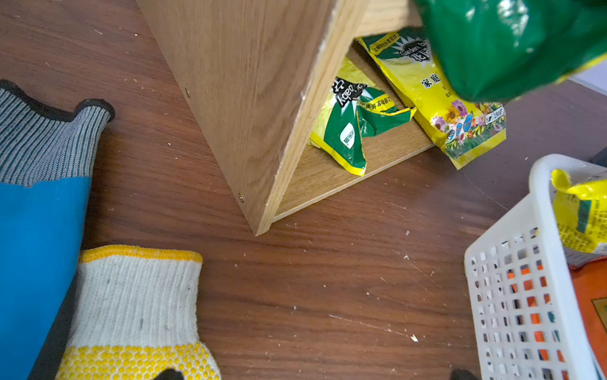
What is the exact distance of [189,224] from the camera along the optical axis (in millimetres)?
210

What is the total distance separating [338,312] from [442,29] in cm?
19.1

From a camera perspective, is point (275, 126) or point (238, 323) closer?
point (275, 126)

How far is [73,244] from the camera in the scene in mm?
168

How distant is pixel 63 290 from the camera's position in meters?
0.159

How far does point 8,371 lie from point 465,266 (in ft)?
1.106

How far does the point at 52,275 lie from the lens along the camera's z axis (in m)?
0.159

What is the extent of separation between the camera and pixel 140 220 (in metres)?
0.201

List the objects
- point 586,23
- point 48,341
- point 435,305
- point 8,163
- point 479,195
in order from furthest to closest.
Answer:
point 479,195
point 435,305
point 8,163
point 48,341
point 586,23

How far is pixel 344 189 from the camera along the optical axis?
261 mm

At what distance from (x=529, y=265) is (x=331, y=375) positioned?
0.520ft

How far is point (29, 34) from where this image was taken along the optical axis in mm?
236

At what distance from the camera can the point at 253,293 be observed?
7.97 inches

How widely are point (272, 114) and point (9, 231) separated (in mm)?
171

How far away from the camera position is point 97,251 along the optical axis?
17.8cm

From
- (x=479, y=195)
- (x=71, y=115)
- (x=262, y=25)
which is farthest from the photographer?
(x=479, y=195)

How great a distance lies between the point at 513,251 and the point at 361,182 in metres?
0.133

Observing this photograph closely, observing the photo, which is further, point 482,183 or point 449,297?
point 482,183

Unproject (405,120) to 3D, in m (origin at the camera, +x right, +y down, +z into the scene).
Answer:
(0.096, -0.059, 0.258)

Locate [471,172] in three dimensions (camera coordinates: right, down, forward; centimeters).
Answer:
(19.9, -1.8, 31.9)

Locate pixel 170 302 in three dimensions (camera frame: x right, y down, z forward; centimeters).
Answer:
(-8.7, 6.9, 17.8)

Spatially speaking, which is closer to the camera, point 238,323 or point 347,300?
point 238,323

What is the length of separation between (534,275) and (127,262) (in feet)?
0.892
